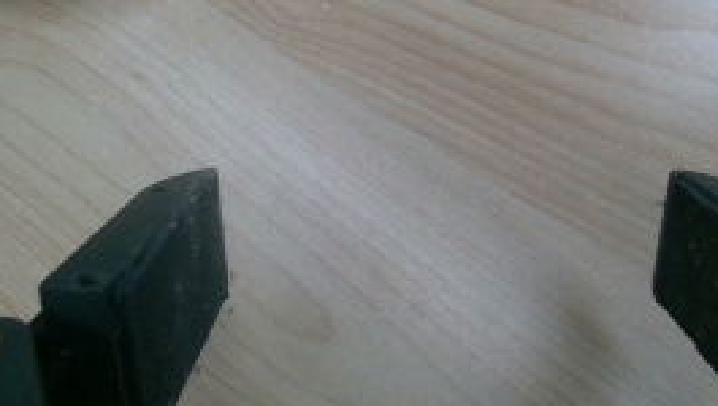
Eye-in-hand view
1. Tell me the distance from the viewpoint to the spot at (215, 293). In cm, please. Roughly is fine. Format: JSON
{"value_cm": 11}
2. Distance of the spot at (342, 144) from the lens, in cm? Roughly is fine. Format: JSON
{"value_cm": 13}
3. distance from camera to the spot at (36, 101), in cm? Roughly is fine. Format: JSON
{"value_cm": 14}
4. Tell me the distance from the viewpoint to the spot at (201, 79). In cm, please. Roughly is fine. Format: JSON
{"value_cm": 14}
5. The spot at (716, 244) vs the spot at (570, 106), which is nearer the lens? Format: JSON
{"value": "spot at (716, 244)"}
